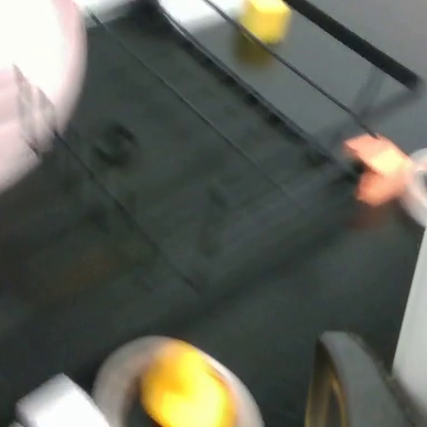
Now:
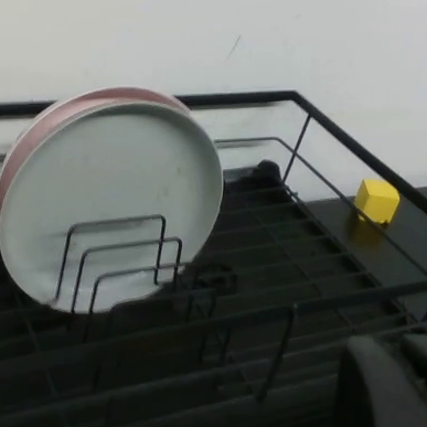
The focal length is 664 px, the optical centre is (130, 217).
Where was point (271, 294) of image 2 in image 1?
[177, 153]
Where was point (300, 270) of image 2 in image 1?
[202, 119]
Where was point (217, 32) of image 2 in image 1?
out of view
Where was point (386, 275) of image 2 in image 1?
[288, 102]
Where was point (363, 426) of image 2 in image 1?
on the gripper
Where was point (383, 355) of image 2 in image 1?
on the gripper
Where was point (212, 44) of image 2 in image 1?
out of view
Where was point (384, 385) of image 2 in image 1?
on the gripper
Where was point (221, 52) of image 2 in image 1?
out of view
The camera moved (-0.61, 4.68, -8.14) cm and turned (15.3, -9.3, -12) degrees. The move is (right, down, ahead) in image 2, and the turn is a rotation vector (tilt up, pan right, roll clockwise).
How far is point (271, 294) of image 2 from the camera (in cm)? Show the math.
Match in image 1: (177, 153)
Lens distortion: small
Without the rotation = (177, 153) rotated by (-15.3, 9.3, 12) degrees = (283, 355)
Shift in y = 355 − 294 = 61 px
Pixels from centre = 355 − 217 = 138 px
Depth = (focal length × move down − pixels from centre × move ahead) / shift = (664 × 4.68 − 138 × (-8.14)) / 61 = (3107.52 − (-1123.32)) / 61 = 4230.84 / 61 = 69.4 cm
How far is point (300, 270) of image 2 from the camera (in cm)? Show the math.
Match in image 1: (202, 119)
Lens distortion: small
Without the rotation = (202, 119) rotated by (-15.3, 9.3, 12) degrees = (315, 326)
Shift in y = 326 − 270 = 56 px
Pixels from centre = 326 − 217 = 109 px
Depth = (focal length × move down − pixels from centre × move ahead) / shift = (664 × 4.68 − 109 × (-8.14)) / 56 = (3107.52 − (-887.26)) / 56 = 3994.78 / 56 = 71.3 cm
